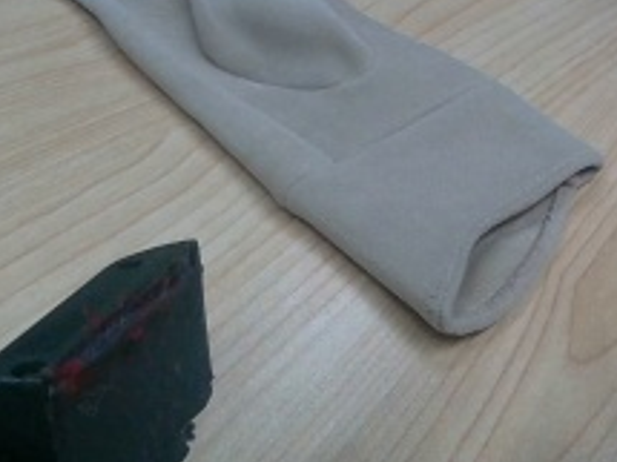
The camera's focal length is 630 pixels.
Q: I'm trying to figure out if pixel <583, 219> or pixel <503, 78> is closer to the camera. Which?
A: pixel <583, 219>
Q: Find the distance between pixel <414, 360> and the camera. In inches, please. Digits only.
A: 5.4
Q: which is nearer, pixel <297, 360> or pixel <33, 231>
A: pixel <297, 360>
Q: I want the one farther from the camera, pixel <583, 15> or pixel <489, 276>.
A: pixel <583, 15>
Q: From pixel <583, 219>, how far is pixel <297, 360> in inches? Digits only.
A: 3.6
